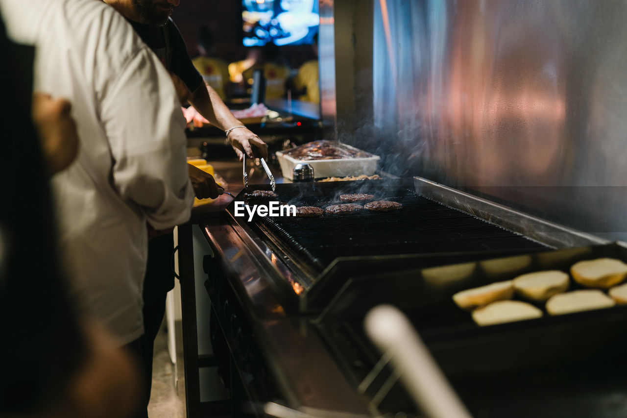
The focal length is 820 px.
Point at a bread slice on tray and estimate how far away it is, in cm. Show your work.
Position in the image: (505, 312)
Endpoints: (472, 315), (541, 310)
Span in the image = sqrt((541 - 472)^2 + (315 - 310)^2) = 69 px
True span: about 11.9 cm
Distance from the camera = focal length * true span / span in the image = 820 * 11.9 / 69 = 141.4 cm
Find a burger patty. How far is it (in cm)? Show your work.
Position in the image: (344, 209)
Endpoints: (325, 210), (363, 207)
Span in the image = sqrt((363 - 325)^2 + (210 - 207)^2) = 38 px
True span: about 9.7 cm
Distance from the camera = focal length * true span / span in the image = 820 * 9.7 / 38 = 209.3 cm
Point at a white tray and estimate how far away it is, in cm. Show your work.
Position in the image: (330, 166)
Endpoints: (279, 163), (375, 166)
Span in the image = sqrt((375 - 279)^2 + (166 - 163)^2) = 96 px
True span: about 30.1 cm
Distance from the camera = focal length * true span / span in the image = 820 * 30.1 / 96 = 257.1 cm
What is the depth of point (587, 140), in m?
1.846
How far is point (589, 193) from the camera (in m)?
1.851
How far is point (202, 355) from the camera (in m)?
2.290
